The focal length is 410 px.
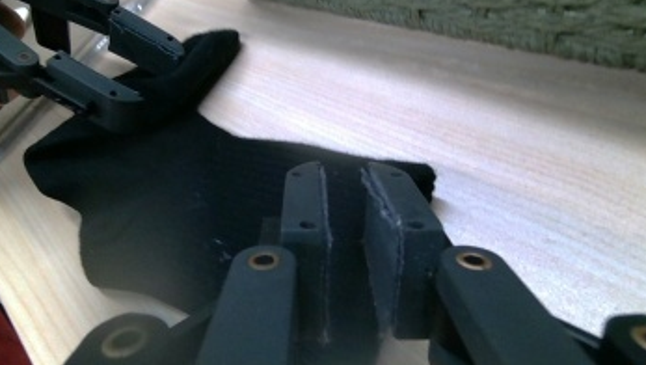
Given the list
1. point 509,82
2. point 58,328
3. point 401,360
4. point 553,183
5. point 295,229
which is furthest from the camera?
point 58,328

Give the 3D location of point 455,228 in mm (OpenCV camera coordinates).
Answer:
(41, 14, 127)

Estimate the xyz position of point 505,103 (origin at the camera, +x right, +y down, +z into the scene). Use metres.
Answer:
(0.063, -0.027, 0.140)

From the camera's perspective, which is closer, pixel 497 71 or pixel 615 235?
pixel 615 235

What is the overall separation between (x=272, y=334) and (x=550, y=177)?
10.4cm

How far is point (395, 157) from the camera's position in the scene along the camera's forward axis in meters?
0.146

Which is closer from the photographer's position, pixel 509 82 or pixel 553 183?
pixel 553 183

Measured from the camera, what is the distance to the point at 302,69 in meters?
0.185

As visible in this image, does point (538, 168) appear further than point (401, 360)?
Yes

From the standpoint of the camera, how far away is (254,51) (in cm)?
20.5

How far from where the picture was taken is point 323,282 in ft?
0.230

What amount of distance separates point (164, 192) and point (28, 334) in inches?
3.29

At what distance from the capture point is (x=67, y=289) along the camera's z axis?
17.3 centimetres

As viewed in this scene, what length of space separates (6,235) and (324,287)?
21.6cm

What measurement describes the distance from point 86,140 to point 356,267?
16.1 cm

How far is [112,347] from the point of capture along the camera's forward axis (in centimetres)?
5.5

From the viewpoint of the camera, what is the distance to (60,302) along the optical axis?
171mm

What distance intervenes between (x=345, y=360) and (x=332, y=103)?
104 mm

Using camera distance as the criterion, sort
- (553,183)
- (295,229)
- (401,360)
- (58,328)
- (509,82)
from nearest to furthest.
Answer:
1. (295,229)
2. (401,360)
3. (553,183)
4. (509,82)
5. (58,328)

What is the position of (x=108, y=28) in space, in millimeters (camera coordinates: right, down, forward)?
(-108, -77, 196)

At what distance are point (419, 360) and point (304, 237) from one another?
65 mm

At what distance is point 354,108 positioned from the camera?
163mm

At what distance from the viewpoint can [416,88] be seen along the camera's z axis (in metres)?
0.157
